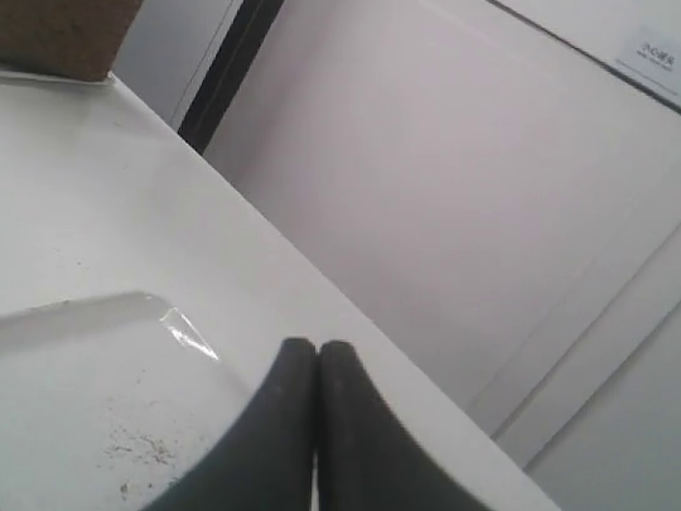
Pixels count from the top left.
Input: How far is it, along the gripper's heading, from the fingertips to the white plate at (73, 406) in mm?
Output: 201 mm
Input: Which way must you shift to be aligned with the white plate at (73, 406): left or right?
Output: Left
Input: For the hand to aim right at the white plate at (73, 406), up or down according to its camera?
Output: Down
